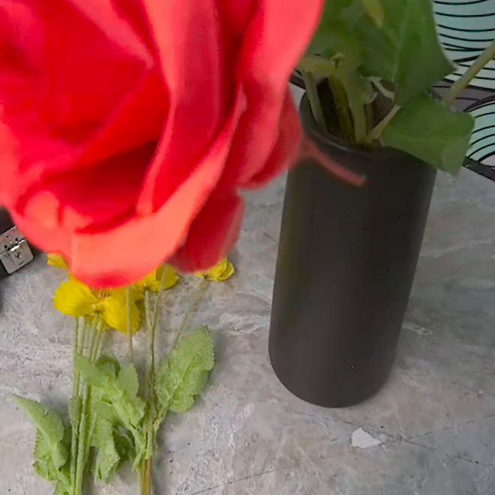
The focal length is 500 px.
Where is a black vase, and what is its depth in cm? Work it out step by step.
Location: (349, 244)
Opposite edges: (279, 248), (414, 275)
Size in pixels = √((414 − 279)² + (275 − 248)²) = 138 px
Actual size ≈ 8.2 cm
Distance = focal length × actual size / size in pixels = 500 × 8.2 / 138 = 29.7 cm
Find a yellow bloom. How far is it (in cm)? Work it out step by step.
Location: (74, 300)
Opposite edges: (55, 291), (141, 315)
Size in pixels = √((141 − 55)² + (315 − 291)²) = 89 px
Actual size ≈ 7.6 cm
Distance = focal length × actual size / size in pixels = 500 × 7.6 / 89 = 42.7 cm
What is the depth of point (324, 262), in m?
0.294
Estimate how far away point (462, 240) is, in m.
0.487
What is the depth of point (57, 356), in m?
0.444
